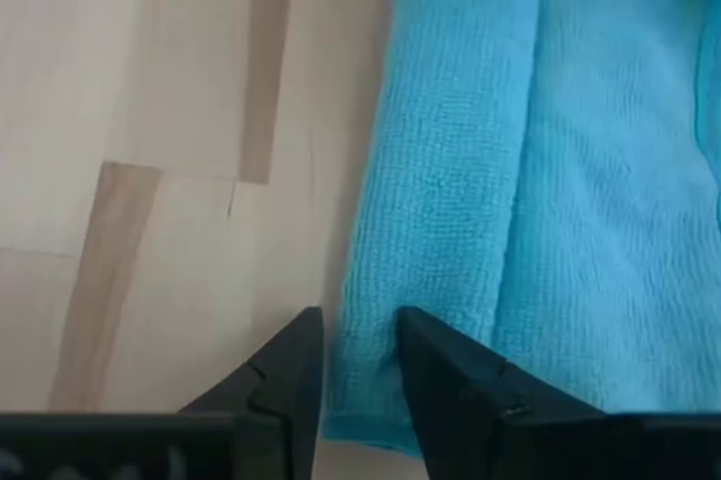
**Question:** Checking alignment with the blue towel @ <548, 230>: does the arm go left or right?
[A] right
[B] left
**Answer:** [A]

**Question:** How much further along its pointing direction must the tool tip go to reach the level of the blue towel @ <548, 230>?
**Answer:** 1.5cm

